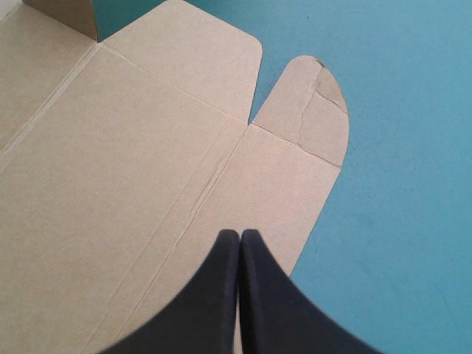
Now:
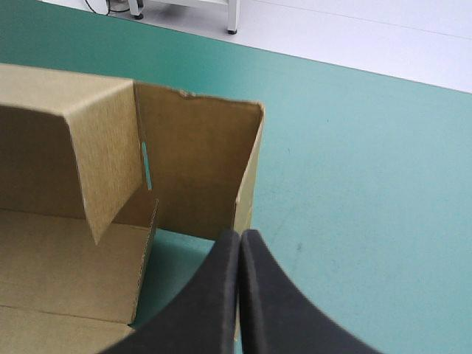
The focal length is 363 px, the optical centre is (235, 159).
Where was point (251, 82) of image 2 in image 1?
out of view
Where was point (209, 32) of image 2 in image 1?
out of view
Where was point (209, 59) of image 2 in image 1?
out of view
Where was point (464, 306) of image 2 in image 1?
out of view
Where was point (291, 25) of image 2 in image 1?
out of view
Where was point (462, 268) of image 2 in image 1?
out of view
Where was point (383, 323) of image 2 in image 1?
[395, 210]
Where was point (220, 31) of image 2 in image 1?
out of view
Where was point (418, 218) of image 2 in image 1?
[448, 102]
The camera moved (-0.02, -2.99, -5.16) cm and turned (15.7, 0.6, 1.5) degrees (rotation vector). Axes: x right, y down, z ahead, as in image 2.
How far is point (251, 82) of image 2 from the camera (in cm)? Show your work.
Same point in image 1: out of view, so can't triangulate
Depth by eye ≈ 60.0 cm
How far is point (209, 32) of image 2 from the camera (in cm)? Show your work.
Same point in image 1: out of view, so can't triangulate
Depth by eye ≈ 205.3 cm
